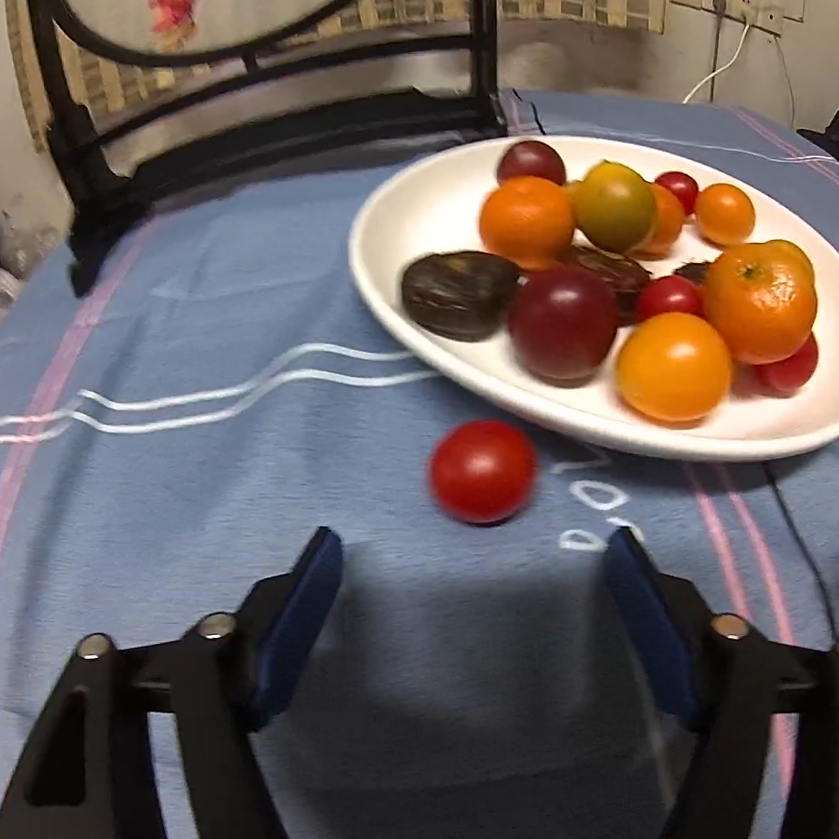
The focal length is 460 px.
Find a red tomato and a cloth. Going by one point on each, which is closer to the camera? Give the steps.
Red tomato: pixel (485, 465), depth ~ 12.4 cm
Cloth: pixel (472, 735), depth ~ 9.8 cm
Depths: 9.8 < 12.4
Closer: cloth
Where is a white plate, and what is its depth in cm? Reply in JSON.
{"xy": [427, 209], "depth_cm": 22.7}
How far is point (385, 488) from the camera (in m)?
0.143
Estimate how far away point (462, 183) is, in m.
0.243
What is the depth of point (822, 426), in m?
0.115
